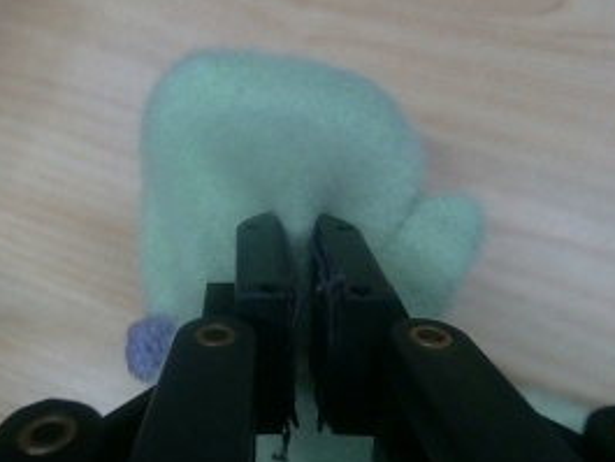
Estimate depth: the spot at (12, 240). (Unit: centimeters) About 17.9 cm
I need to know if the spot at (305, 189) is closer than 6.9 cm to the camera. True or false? False
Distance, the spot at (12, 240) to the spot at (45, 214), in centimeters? About 1.6 cm
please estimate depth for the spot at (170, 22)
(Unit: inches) About 8.1 in
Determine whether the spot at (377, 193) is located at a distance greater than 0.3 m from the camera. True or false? False
